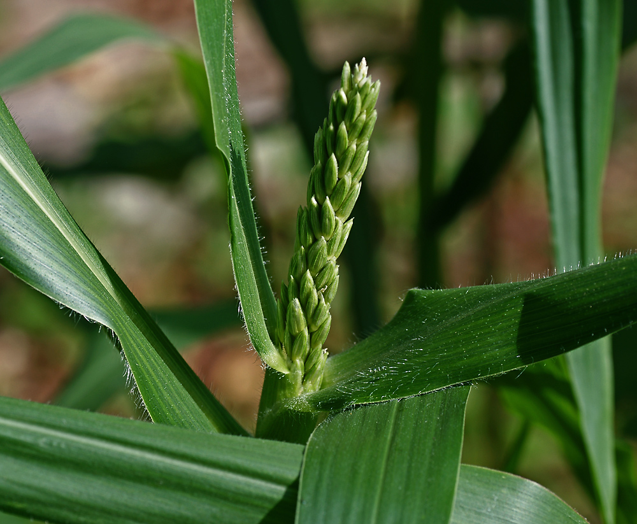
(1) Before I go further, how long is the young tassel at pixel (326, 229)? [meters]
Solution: 0.087 meters
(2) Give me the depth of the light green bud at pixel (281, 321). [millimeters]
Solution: 217 millimeters
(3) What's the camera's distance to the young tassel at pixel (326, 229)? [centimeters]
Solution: 20.2 centimeters
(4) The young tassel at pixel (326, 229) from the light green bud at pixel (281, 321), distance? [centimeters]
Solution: 3.1 centimeters
